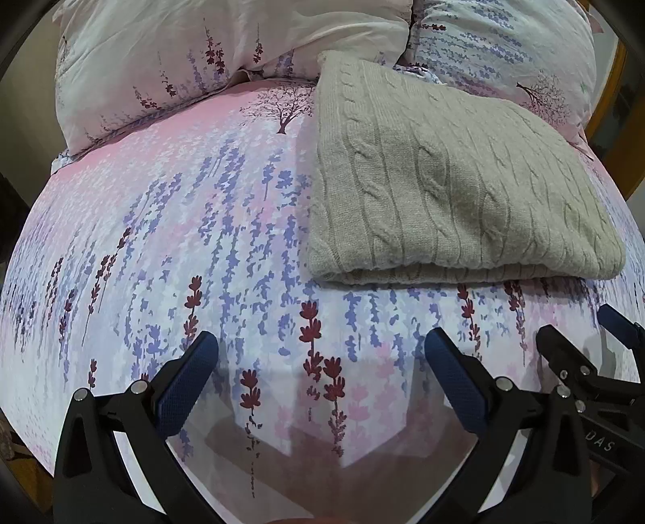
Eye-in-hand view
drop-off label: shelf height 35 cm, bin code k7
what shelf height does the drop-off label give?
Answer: the shelf height is 35 cm.
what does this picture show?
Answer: a folded beige cable-knit item on a bed with floral bedding, with black gripper arms in the foreground.
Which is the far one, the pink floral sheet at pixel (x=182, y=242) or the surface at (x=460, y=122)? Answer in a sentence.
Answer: Of the pink floral sheet at pixel (x=182, y=242) and the surface at (x=460, y=122), the one sitting further away is the pink floral sheet at pixel (x=182, y=242).
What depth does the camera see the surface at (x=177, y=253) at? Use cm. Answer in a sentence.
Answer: Seen from the camera, the surface at (x=177, y=253) lies at a depth of 13.5 cm.
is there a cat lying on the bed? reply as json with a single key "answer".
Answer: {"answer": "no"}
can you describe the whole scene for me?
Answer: a bed is covered with a white and pink sheet printed with purple and dark red flowers, with matching pillows at the far end. a folded beige cable-knit item lies on the sheet near the pillows. black gripper parts reach in from the bottom and right edges.
